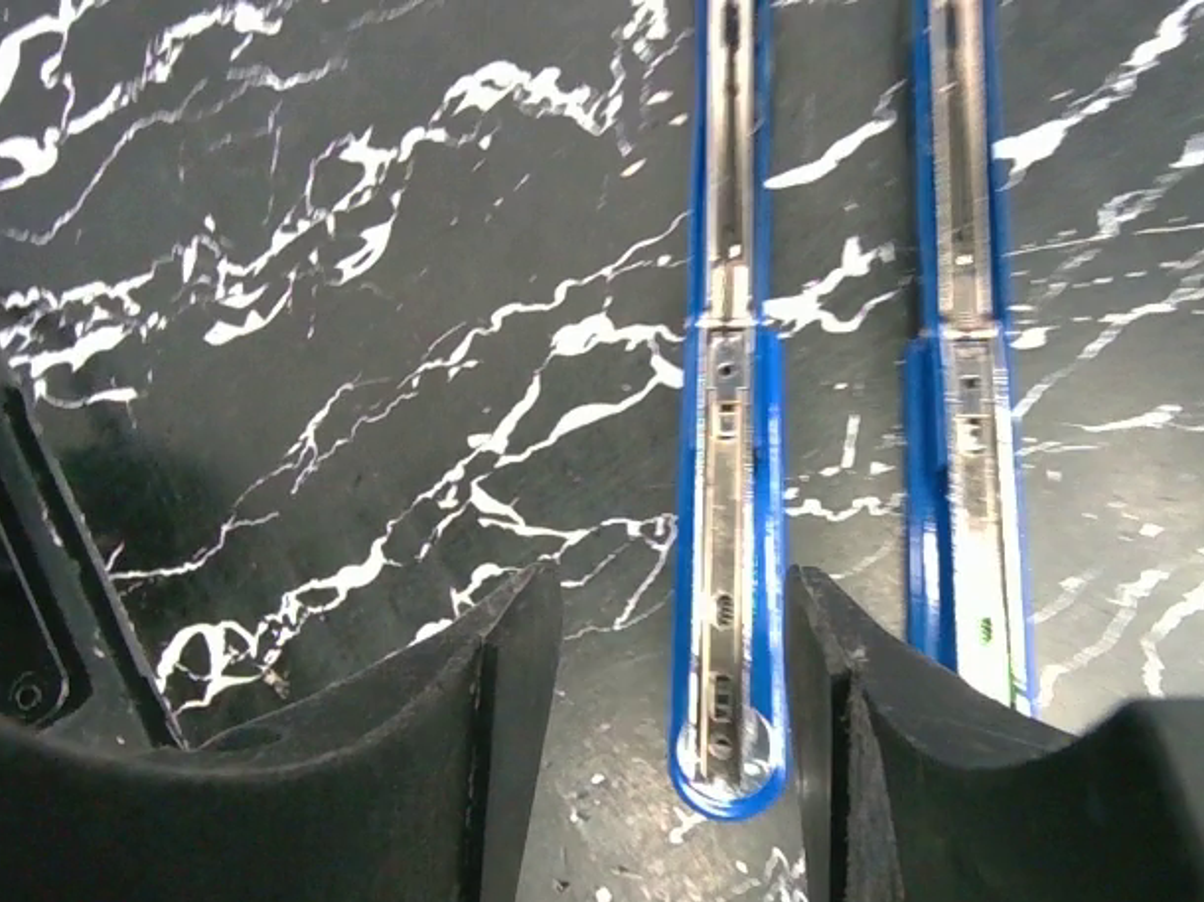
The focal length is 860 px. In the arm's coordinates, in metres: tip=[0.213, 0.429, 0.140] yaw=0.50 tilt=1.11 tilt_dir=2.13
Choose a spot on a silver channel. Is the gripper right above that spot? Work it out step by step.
Silver channel: pixel (725, 543)
Spot straight below the gripper: (730, 623)
Gap right in the picture ~ -0.001 m
Gap up in the picture ~ 0.023 m
Picture right, in the arm's axes = (cos(yaw), sin(yaw)) = (cos(0.50), sin(0.50)) = (0.878, 0.479)
Picture up, in the arm's axes = (-sin(yaw), cos(yaw)) = (-0.479, 0.878)
Move = gap right * picture right + gap up * picture up = -0.001 * (0.878, 0.479) + 0.023 * (-0.479, 0.878) = (-0.012, 0.020) m
New position = tip + move = (0.213, 0.429) + (-0.012, 0.020) = (0.201, 0.449) m
Distance to move = sqrt((-0.012)**2 + 0.020**2) = 0.023 m
Lined up (within 0.02 m)? 0.023 >= 0.02, so no
